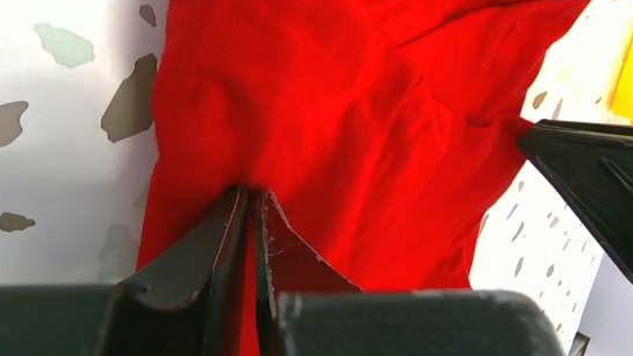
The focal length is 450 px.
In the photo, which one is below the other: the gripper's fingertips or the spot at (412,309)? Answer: the spot at (412,309)
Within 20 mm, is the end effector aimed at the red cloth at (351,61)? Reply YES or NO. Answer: NO
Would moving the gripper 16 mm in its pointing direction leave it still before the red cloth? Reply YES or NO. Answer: YES
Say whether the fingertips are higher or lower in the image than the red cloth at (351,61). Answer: lower
